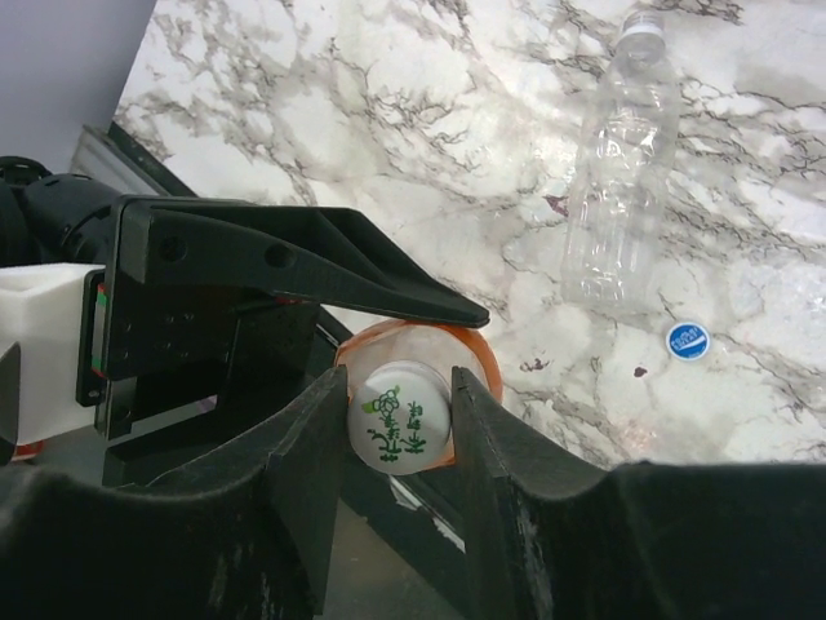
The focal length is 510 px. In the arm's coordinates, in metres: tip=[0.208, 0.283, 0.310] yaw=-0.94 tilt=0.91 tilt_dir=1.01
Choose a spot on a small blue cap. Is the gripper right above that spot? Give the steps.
Small blue cap: at (689, 339)
Spot straight below the gripper: (419, 372)
Error right in the image ~ 0.090 m
Error up in the image ~ -0.012 m (measured parallel to the ground, though from here the point appears above the landing spot)
Image right, in the arm's axes = (cos(yaw), sin(yaw)) = (cos(-0.94), sin(-0.94)) = (0.590, -0.808)
Image up, in the arm's axes = (-sin(yaw), cos(yaw)) = (0.808, 0.590)
Move = error right * image right + error up * image up = 0.090 * (0.590, -0.808) + (-0.012) * (0.808, 0.590) = (0.043, -0.080) m
New position = tip + move = (0.208, 0.283) + (0.043, -0.080) = (0.251, 0.203) m
Distance to move = sqrt(0.043**2 + (-0.080)**2) = 0.091 m
Lined up (within 0.02 m)? 0.091 >= 0.02, so no
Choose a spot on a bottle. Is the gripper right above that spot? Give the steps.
Bottle: at (629, 128)
Spot straight below the gripper: (419, 372)
Error right in the image ~ 0.048 m
Error up in the image ~ 0.147 m
Image right, in the arm's axes = (cos(yaw), sin(yaw)) = (cos(-0.94), sin(-0.94)) = (0.590, -0.808)
Image up, in the arm's axes = (-sin(yaw), cos(yaw)) = (0.808, 0.590)
Move = error right * image right + error up * image up = 0.048 * (0.590, -0.808) + 0.147 * (0.808, 0.590) = (0.147, 0.048) m
New position = tip + move = (0.208, 0.283) + (0.147, 0.048) = (0.355, 0.331) m
Distance to move = sqrt(0.147**2 + 0.048**2) = 0.155 m
Lined up (within 0.02 m)? 0.155 >= 0.02, so no
